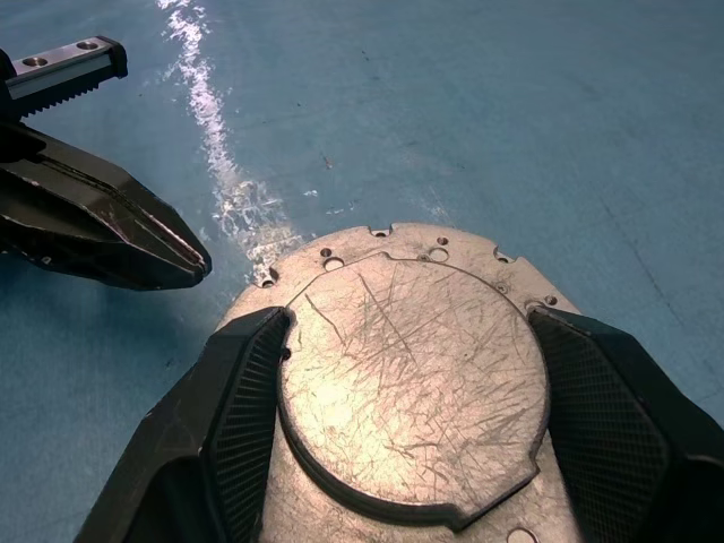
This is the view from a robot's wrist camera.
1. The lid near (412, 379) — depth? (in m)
0.092
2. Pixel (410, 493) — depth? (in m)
0.079
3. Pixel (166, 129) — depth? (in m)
0.214
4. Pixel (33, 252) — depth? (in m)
0.123
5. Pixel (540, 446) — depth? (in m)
0.083
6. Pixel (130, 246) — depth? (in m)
0.116
